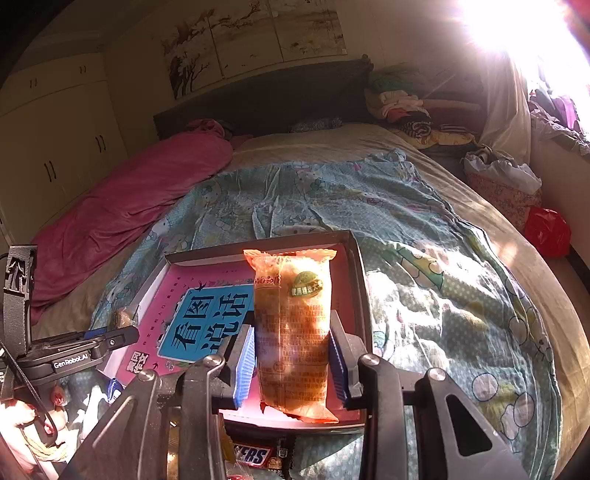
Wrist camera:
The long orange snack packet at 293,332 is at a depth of 0.100 metres.
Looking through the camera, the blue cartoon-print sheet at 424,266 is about 0.229 metres away.
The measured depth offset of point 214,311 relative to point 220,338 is 0.035 metres.
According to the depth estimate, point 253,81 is 1.558 metres from the camera.
